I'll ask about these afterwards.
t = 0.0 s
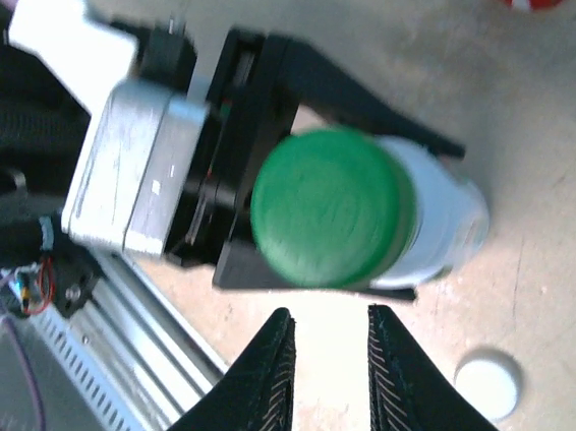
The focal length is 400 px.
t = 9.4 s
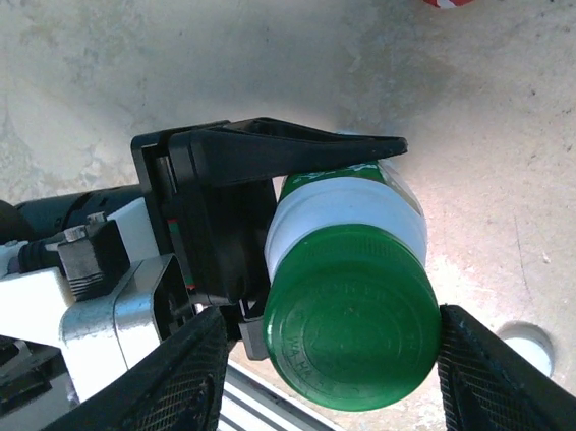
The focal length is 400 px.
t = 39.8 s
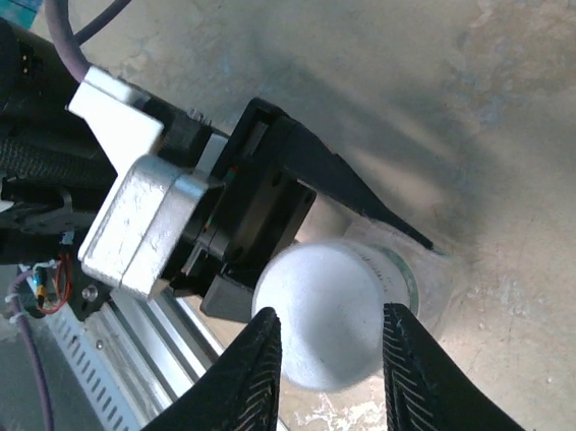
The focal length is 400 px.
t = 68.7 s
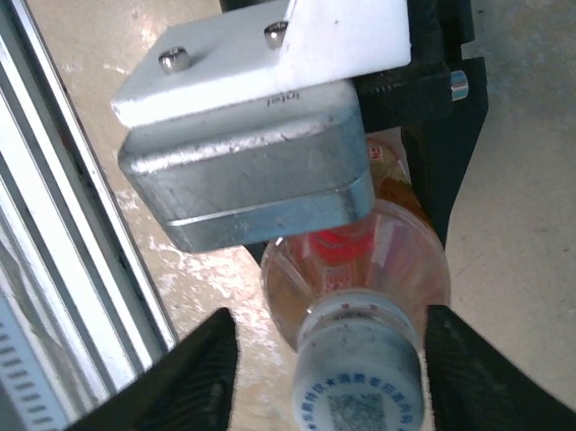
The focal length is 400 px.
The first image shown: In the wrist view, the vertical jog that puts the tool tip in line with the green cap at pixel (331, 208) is 1in up.
